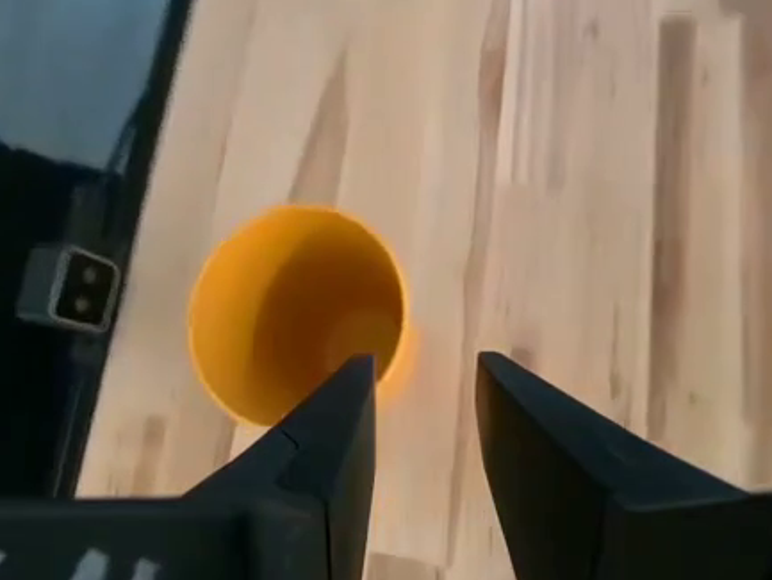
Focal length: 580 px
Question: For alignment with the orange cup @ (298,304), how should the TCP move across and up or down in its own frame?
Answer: Left: 4.9 cm, down: 5.7 cm.

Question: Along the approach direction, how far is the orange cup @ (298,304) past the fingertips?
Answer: 16.7 cm.

